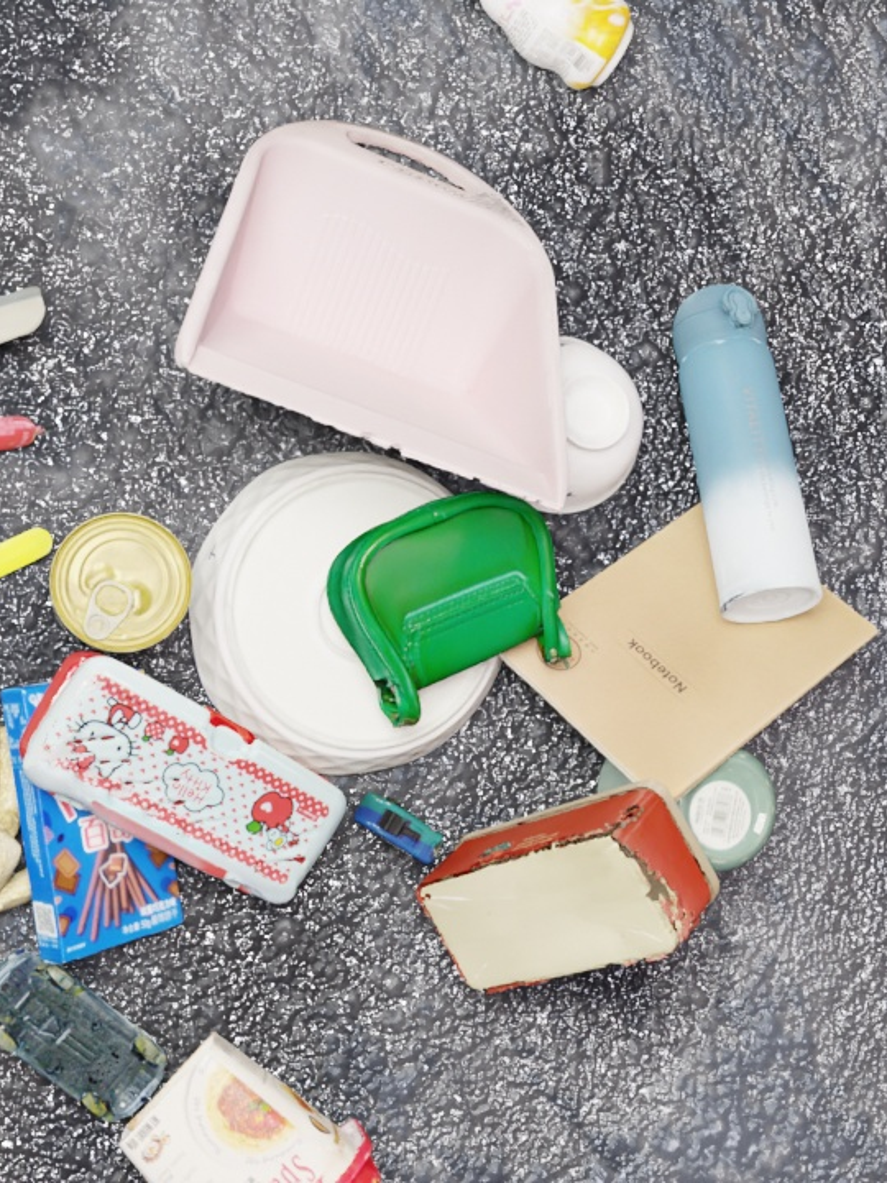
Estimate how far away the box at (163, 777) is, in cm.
86.8
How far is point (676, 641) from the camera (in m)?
0.951
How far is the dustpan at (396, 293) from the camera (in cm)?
86.9
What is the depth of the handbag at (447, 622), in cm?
89.3
